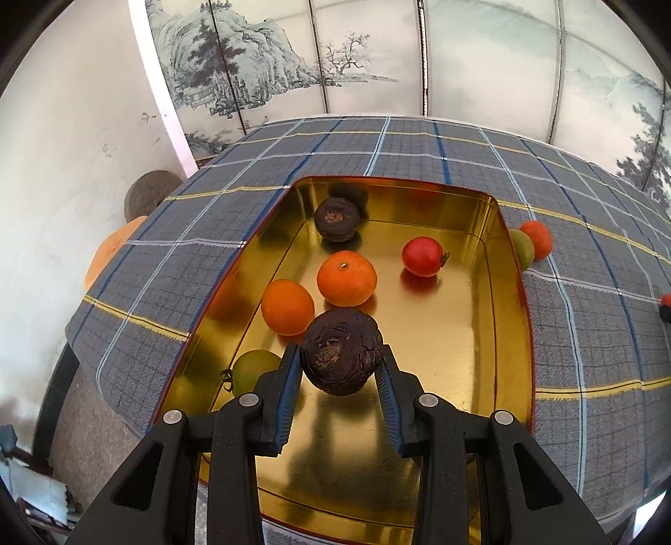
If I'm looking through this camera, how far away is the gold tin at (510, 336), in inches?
5.0 in
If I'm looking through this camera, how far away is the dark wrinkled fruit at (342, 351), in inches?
4.0 in
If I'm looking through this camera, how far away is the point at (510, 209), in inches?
9.4 in
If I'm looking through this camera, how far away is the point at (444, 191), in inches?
7.6 in
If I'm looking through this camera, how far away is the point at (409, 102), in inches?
29.3 in
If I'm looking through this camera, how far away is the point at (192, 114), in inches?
44.4 in
